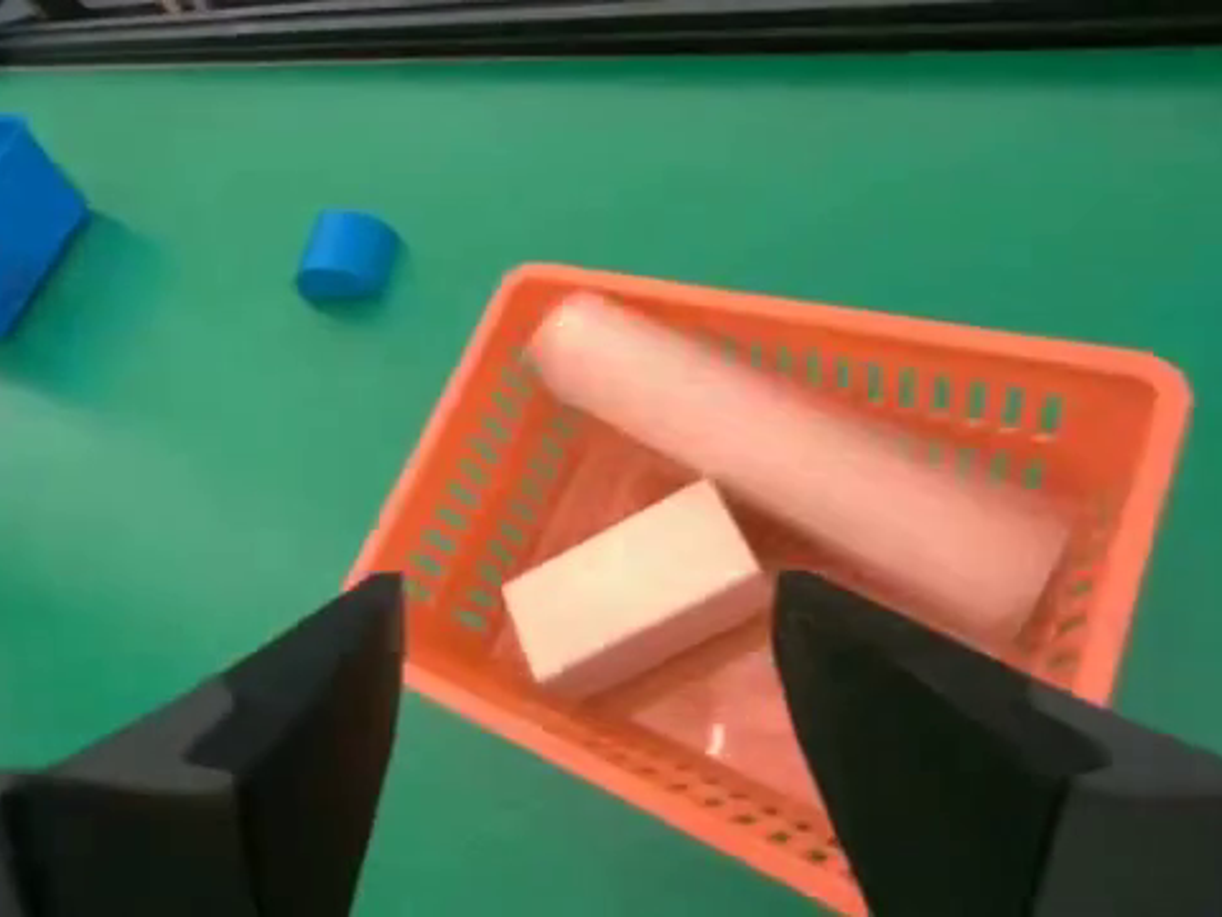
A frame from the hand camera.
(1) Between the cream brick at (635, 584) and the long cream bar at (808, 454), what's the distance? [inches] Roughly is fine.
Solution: It's about 2 inches.
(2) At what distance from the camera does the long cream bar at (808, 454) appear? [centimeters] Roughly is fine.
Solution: About 19 centimeters.
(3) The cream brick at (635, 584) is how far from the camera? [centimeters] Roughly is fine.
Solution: The cream brick at (635, 584) sits about 19 centimeters away.
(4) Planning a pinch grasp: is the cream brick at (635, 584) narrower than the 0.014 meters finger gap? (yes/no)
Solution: no
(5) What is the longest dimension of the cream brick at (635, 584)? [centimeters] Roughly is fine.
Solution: That's around 6 centimeters.
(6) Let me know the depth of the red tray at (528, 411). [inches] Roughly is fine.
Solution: The camera is 9 inches from the red tray at (528, 411).
